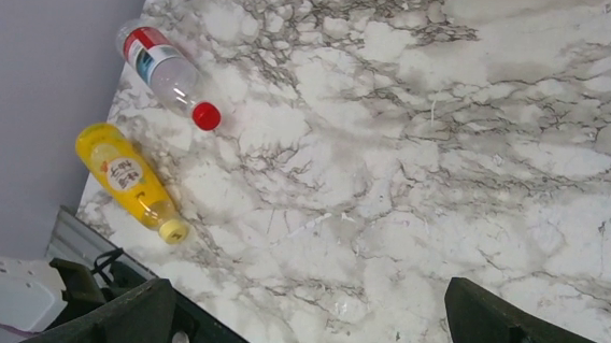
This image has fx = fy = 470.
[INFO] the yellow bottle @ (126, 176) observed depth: 60.4 centimetres
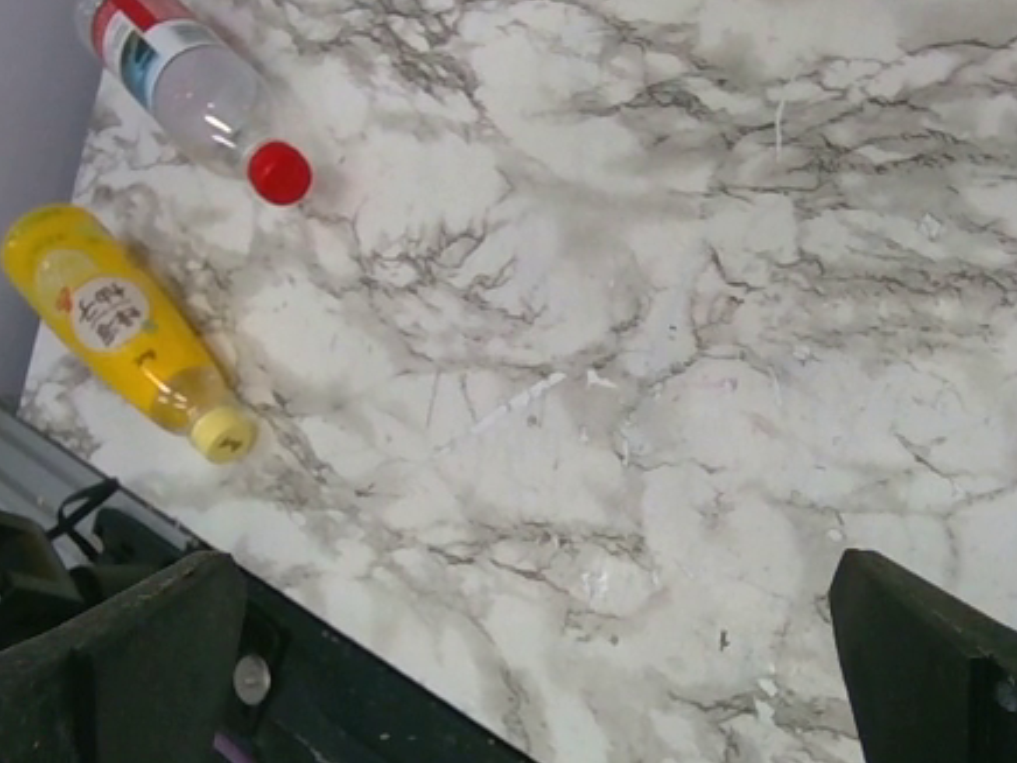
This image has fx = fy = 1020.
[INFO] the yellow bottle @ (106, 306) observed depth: 59.5 centimetres
